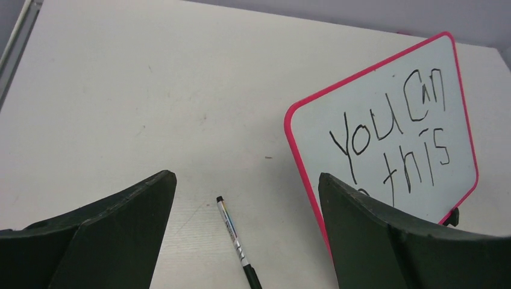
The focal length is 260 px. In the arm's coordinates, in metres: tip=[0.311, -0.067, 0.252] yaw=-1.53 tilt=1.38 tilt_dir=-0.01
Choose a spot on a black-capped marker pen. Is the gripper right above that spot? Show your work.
Black-capped marker pen: at (233, 235)
Where the gripper would land: (209, 240)
Gap right in the picture ≈ 0.032 m
Gap up in the picture ≈ 0.008 m
Picture right, in the arm's axes = (cos(yaw), sin(yaw)) = (cos(-1.53), sin(-1.53)) = (0.041, -0.999)
Picture up, in the arm's axes = (-sin(yaw), cos(yaw)) = (0.999, 0.041)
Move = gap right × picture right + gap up × picture up = 0.032 × (0.041, -0.999) + 0.008 × (0.999, 0.041) = (0.009, -0.032) m
Target = tip + move = (0.311, -0.067) + (0.009, -0.032) = (0.320, -0.099) m
Length of the move = √(0.009² + (-0.032)²) = 0.033 m
Lined up (within 0.02 m)? 0.033 ≥ 0.02, so no
